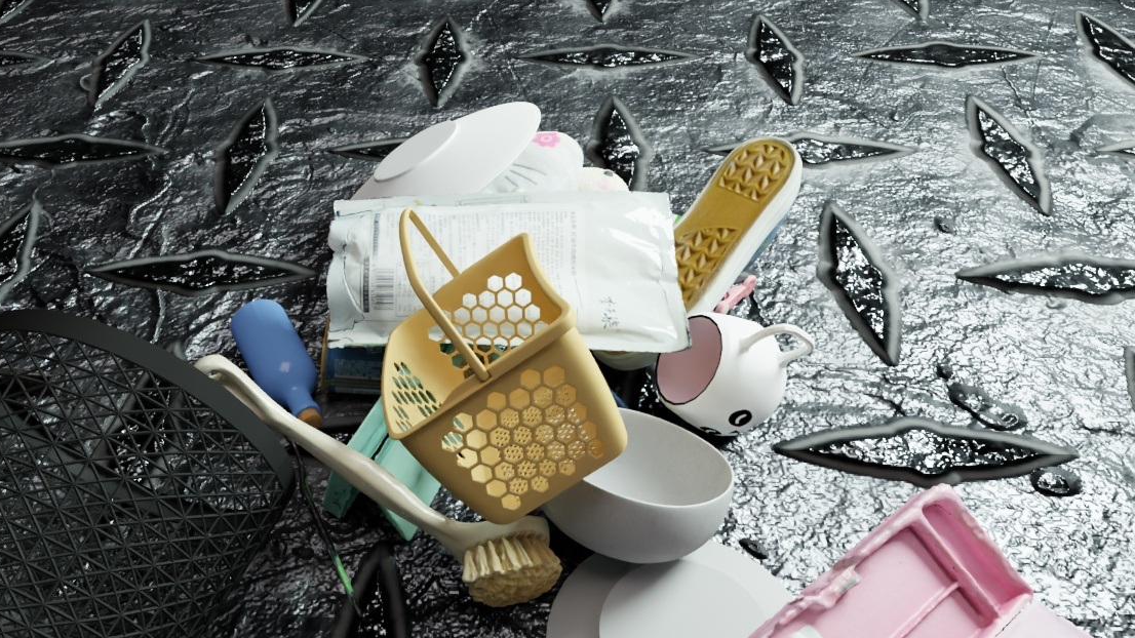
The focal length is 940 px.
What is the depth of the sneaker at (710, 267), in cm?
78.5
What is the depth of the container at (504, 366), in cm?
58.8
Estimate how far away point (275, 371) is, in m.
0.728
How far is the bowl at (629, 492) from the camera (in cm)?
63.8
